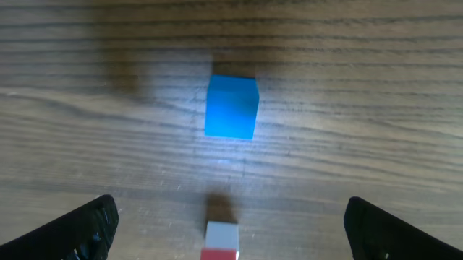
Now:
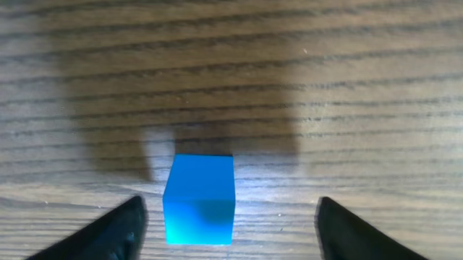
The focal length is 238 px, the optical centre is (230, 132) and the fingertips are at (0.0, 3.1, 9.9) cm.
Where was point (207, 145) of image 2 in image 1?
[237, 68]
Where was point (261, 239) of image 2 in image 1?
[272, 161]
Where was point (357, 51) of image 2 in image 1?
out of view
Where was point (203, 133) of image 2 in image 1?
[235, 57]
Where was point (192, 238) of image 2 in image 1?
[224, 130]
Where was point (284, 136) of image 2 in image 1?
[296, 64]
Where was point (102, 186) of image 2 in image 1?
[152, 102]
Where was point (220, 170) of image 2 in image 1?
[247, 84]
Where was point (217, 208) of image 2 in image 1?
[245, 102]
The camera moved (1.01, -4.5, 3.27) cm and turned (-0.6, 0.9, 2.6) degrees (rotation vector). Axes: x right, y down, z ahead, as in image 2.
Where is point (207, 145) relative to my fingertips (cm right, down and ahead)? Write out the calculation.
Match in image 1: (237, 68)
Lens distortion: small
With the camera's turn undone = (237, 68) rotated by (0.6, -0.9, -2.6) degrees = (230, 65)
Shift in y = 65 - 145 = -80 px
Pixels from centre = 65 - 132 = -67 px
Depth = (focal length * move down - pixels from centre * move ahead) / shift = (238 * (-4.5) - (-67) * 3.27) / (-80) = (-1071 - (-219.09)) / (-80) = -851.91 / (-80) = 10.6 cm
Right of the camera = (x - centre x) * depth / focal length = (207 - 230) * 10.6 / 238 = -1.0 cm
Down from the camera = (y - centre y) * depth / focal length = (145 - 132) * 10.6 / 238 = 0.6 cm
From the fingertips = (right, down, depth) - fingertips = (-1.0, 0.6, 10.6) - (0.0, 3.1, 9.9) = (-1.0, -2.5, 0.7) cm
Between the fingers? no
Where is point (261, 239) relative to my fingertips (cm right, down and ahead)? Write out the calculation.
Match in image 1: (272, 161)
Lens distortion: small
With the camera's turn undone = (272, 161) rotated by (0.6, -0.9, -2.6) degrees = (269, 157)
Shift in y = 157 - 239 = -82 px
Pixels from centre = 157 - 132 = 25 px
Depth = (focal length * move down - pixels from centre * move ahead) / shift = (238 * (-4.5) - 25 * 3.27) / (-82) = (-1071 - 81.75) / (-82) = -1152.75 / (-82) = 14.1 cm
Right of the camera = (x - centre x) * depth / focal length = (261 - 230) * 14.1 / 238 = 1.8 cm
Down from the camera = (y - centre y) * depth / focal length = (239 - 132) * 14.1 / 238 = 6.3 cm
From the fingertips = (right, down, depth) - fingertips = (1.8, 6.3, 14.1) - (0.0, 3.1, 9.9) = (1.8, 3.2, 4.2) cm
Between the fingers? no
